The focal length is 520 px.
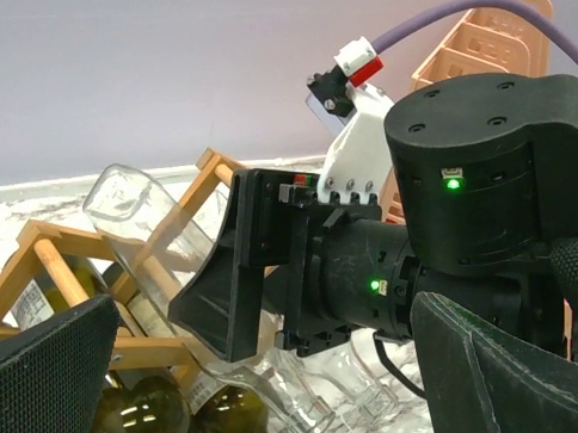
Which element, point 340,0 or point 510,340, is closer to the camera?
point 510,340

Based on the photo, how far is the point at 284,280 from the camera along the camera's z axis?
28.6 cm

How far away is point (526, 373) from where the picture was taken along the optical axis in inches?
3.35

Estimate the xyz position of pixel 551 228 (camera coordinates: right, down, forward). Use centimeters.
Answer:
(9.2, 0.4, 18.1)

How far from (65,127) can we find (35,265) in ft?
1.25

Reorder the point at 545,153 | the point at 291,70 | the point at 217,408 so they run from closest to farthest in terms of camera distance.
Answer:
the point at 545,153
the point at 217,408
the point at 291,70

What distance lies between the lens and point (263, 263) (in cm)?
25.9

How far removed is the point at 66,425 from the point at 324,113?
0.691ft

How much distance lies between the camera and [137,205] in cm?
41.4

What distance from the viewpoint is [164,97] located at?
0.71m

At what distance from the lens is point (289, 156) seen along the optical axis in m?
0.84

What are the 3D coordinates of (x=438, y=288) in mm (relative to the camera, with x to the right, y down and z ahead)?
(63, 30, 218)

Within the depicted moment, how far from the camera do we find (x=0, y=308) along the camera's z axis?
37.0 centimetres

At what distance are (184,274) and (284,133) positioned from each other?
463mm

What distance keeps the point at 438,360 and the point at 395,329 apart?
0.12 metres

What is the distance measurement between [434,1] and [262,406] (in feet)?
1.89

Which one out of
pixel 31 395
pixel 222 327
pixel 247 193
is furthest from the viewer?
pixel 222 327

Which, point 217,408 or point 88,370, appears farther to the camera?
point 217,408

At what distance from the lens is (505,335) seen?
106 millimetres

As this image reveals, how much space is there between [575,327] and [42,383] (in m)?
0.18

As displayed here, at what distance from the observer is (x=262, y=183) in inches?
9.94

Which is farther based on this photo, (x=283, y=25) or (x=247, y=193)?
(x=283, y=25)

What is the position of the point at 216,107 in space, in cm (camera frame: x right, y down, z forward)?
(-10.2, -15.3, 74.0)
